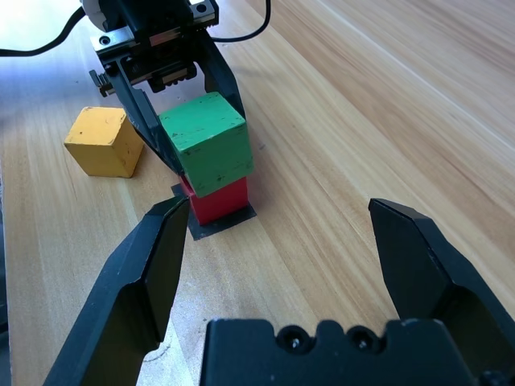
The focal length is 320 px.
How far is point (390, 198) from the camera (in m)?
0.24
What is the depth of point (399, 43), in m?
0.36
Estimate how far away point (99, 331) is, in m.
0.07
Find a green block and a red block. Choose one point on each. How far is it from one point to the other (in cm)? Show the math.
Green block: pixel (204, 141), depth ≈ 16.8 cm
Red block: pixel (219, 199), depth ≈ 21.9 cm
Difference in the image plane ≈ 3.2 cm
Depth difference = 21.9 - 16.8 = 5.1 cm
Distance = √(difference in the image plane² + depth difference²) = √(3.2² + 5.1²) = 6.0 cm
